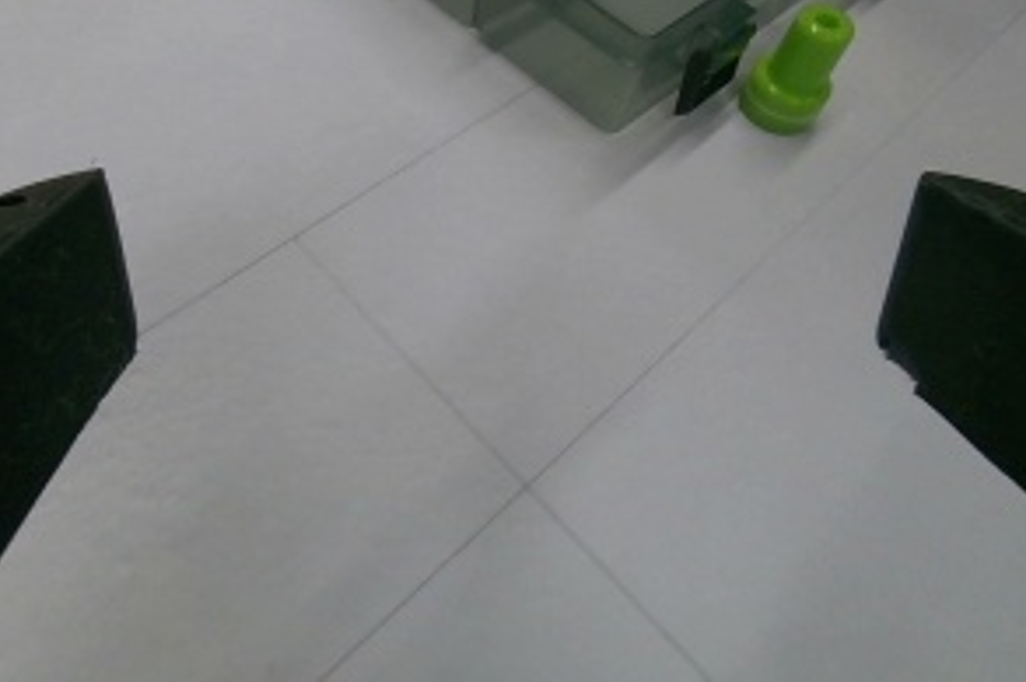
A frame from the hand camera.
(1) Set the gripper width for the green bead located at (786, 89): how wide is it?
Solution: Close to 2.0 centimetres.
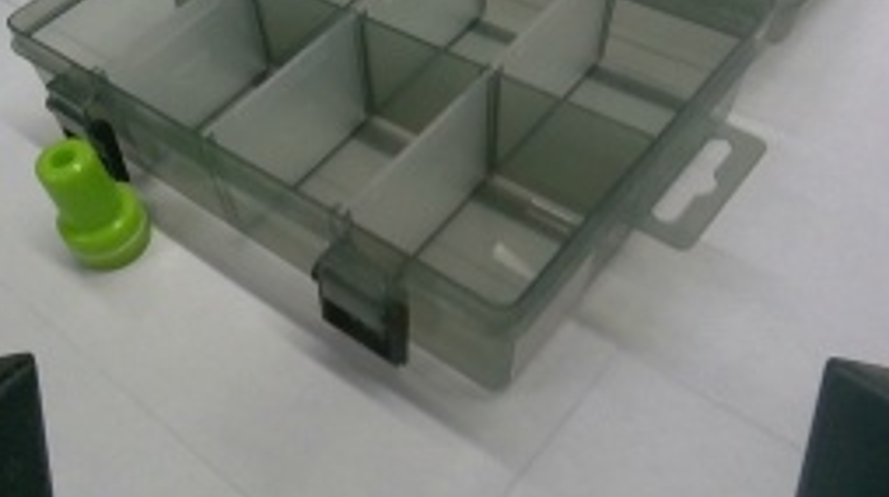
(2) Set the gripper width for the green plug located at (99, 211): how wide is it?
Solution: Close to 2.5 centimetres.
